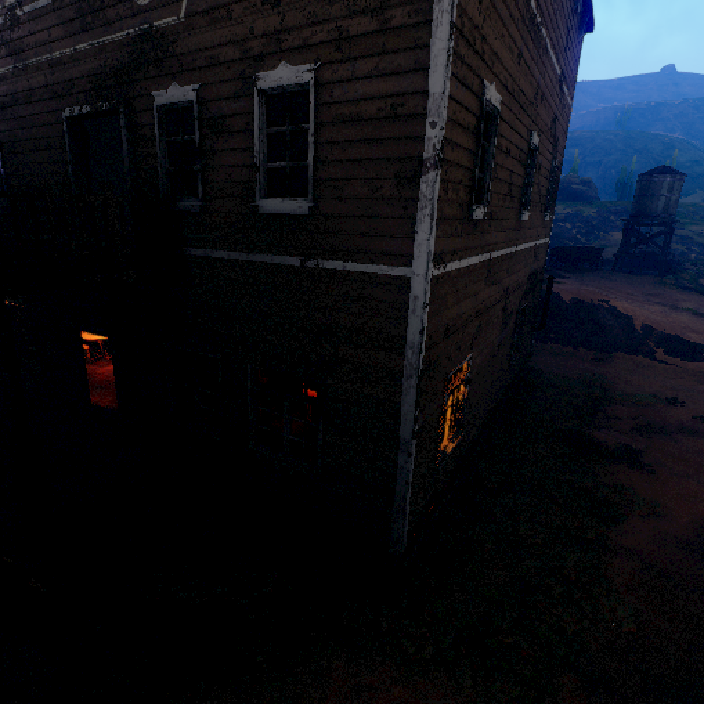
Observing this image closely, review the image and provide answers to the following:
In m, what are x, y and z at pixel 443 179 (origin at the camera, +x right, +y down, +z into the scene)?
(1.02, -1.99, 5.12)

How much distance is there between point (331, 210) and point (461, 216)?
177 centimetres

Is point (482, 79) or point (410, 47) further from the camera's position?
point (482, 79)

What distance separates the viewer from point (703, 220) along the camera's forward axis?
146 feet

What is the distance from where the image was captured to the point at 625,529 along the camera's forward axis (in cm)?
895

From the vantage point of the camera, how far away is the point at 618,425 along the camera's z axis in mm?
12927

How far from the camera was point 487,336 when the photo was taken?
9034 mm

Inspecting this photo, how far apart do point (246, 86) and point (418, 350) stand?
162 inches

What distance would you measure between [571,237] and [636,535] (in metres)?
39.2

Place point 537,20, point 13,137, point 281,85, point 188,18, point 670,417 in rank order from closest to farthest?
point 281,85
point 188,18
point 537,20
point 13,137
point 670,417

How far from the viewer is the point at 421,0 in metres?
4.51

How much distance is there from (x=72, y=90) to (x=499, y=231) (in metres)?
8.02

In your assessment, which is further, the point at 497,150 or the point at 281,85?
the point at 497,150

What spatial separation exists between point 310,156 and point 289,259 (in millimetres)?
1333

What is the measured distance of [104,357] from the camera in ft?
45.3

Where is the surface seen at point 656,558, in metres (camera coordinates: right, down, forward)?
(5.31, 3.61, 8.24)

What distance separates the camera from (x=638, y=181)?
30123 millimetres

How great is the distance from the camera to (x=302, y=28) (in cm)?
517

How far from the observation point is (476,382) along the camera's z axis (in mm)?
8898

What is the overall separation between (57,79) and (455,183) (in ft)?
24.2

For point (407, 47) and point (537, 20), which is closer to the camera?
point (407, 47)

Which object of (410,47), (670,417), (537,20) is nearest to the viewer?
(410,47)

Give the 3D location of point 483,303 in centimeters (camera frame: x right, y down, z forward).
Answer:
(236, -90, 824)
